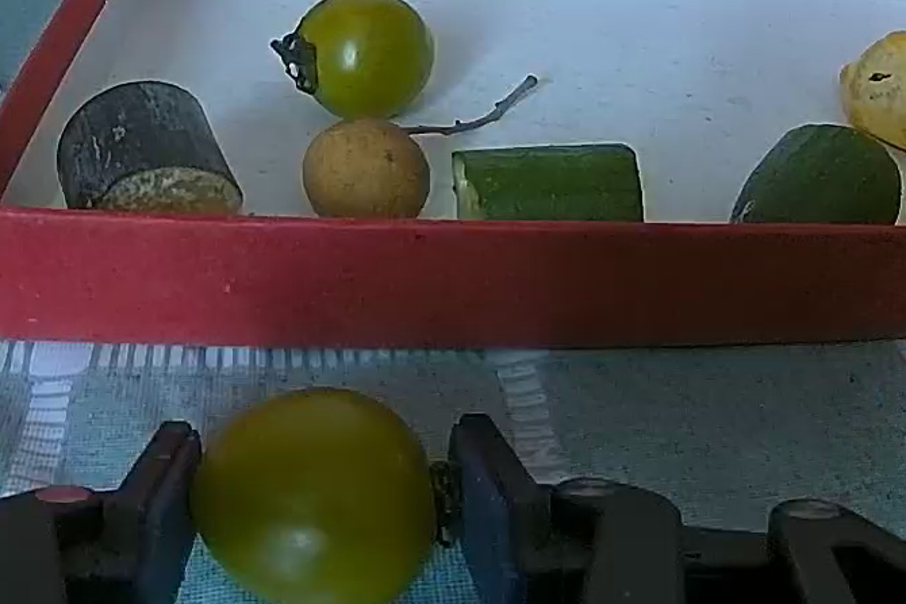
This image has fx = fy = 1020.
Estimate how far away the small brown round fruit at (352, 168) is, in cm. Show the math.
Actual span: about 2.6 cm
Edge pixels: (302, 168), (429, 168)
Span in the image = 429 - 302 = 127 px
Depth = focal length * actual span / span in the image = 1020 * 2.6 / 127 = 20.9 cm
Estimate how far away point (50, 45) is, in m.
0.243
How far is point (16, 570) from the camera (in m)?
0.084
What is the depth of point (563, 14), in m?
0.319
